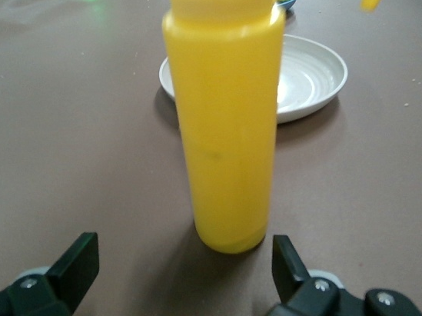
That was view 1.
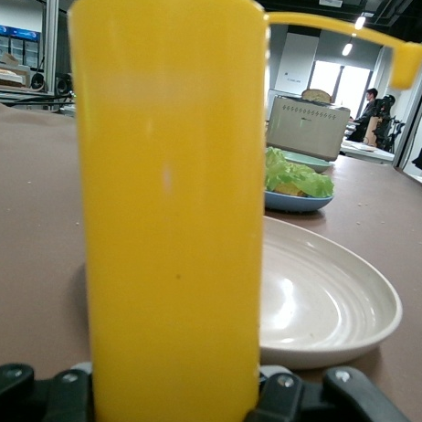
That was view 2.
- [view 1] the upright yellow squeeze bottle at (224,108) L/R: right
